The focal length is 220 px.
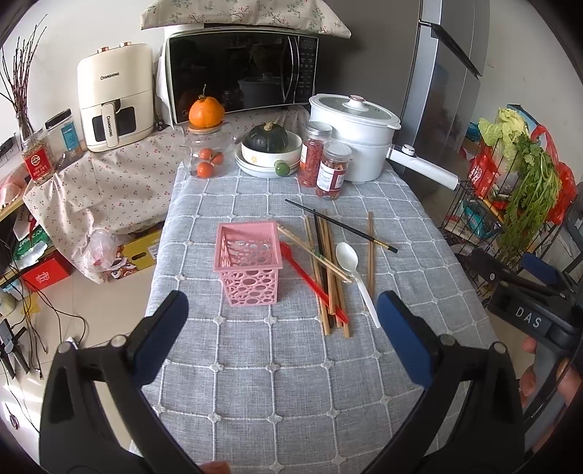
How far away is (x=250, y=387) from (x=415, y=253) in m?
0.379

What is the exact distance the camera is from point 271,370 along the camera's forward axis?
24.2 cm

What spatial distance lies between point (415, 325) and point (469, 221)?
583 millimetres

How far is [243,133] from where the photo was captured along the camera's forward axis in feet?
2.150

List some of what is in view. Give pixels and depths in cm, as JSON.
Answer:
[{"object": "red spoon", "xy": [313, 282], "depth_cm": 32.9}, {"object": "grey checked table", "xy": [291, 382], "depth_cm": 23.1}, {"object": "black chopstick", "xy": [341, 225], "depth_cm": 42.4}]

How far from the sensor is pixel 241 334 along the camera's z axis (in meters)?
0.276

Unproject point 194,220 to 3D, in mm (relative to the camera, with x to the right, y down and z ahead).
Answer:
(-171, -18, 415)

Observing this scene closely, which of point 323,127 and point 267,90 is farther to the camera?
point 267,90

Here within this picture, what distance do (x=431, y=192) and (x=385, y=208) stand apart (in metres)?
0.920

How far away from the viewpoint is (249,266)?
0.242 meters

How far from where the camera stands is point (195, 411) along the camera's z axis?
0.622ft

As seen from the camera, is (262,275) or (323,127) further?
(323,127)

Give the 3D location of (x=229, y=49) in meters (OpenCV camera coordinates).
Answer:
(-0.134, -0.457, 0.422)

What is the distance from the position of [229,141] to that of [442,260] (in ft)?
1.855

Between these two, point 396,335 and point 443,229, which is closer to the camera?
point 396,335

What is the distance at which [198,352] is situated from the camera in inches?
9.81

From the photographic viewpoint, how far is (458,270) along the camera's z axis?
35.7 cm

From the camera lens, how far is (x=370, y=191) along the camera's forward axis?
0.520m
